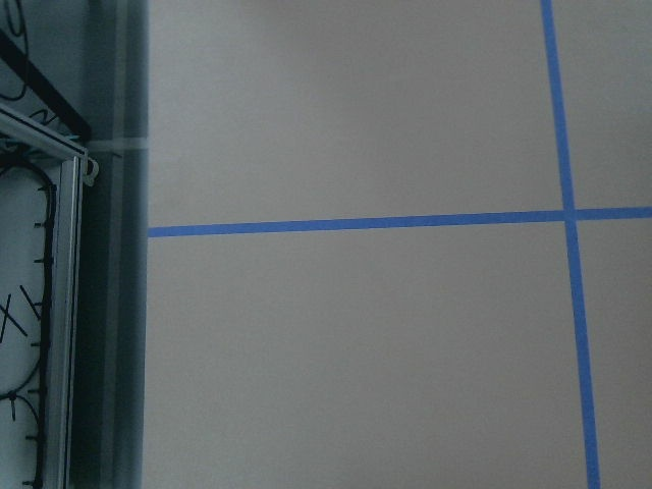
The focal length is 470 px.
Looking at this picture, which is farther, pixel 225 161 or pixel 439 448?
pixel 225 161

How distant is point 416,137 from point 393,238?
99 millimetres

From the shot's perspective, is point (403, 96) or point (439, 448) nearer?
point (439, 448)

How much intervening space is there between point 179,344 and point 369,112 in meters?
0.285

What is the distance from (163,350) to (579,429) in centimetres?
37.8

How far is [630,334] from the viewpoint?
0.407 m

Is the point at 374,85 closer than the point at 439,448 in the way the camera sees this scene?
No

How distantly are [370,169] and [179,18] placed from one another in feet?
0.834

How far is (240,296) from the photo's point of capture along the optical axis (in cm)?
44.6

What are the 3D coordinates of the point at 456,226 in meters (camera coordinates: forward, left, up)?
(0.432, -0.120, 0.018)

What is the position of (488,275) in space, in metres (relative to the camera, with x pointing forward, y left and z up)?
(0.425, -0.146, -0.026)

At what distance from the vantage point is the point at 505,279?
42.3 cm

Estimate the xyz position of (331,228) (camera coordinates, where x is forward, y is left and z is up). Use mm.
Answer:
(444, -5, 17)

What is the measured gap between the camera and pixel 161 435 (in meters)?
0.439

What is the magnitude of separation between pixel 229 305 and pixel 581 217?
1.082 feet

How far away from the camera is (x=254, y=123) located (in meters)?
0.463

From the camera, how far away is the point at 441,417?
41.6 centimetres

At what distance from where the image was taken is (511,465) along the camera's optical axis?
0.406 m

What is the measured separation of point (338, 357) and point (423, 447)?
10.7 centimetres

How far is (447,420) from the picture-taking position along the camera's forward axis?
16.34 inches

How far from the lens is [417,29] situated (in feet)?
1.496
